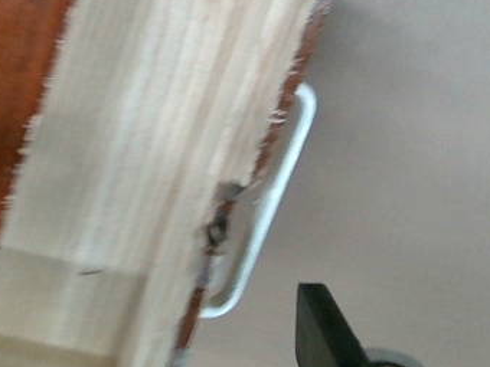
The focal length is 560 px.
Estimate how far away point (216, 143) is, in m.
0.342
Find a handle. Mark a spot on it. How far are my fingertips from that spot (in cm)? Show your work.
Where the fingertips would meet: at (132, 312), depth: about 16.4 cm
Handle: at (273, 187), depth: about 34.6 cm
Ahead = object depth - fingertip depth = 34.6 - 16.4 = 18.2 cm
Right of the fingertips: about 7.6 cm
Down from the fingertips: about -0.9 cm
Straight-line distance = sqrt(ahead^2 + right^2 + down^2) = sqrt(18.2^2 + 7.6^2 + (-0.9)^2) = 19.7 cm
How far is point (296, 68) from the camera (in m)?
0.293
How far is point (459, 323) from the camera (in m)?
0.566
